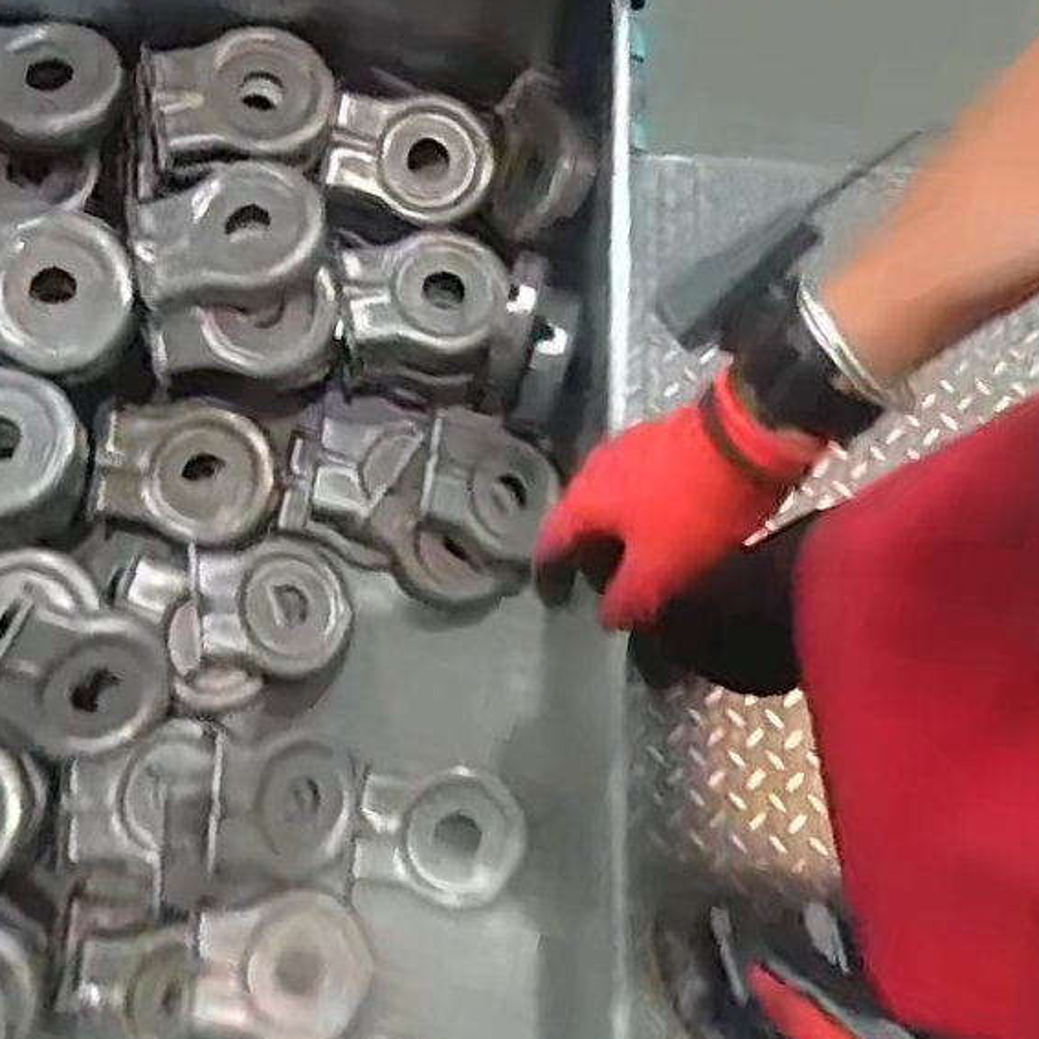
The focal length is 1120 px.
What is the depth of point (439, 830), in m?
0.758
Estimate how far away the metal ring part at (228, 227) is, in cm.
74.5
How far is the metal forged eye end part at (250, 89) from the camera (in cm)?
76.7
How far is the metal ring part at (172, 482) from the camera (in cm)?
79.5
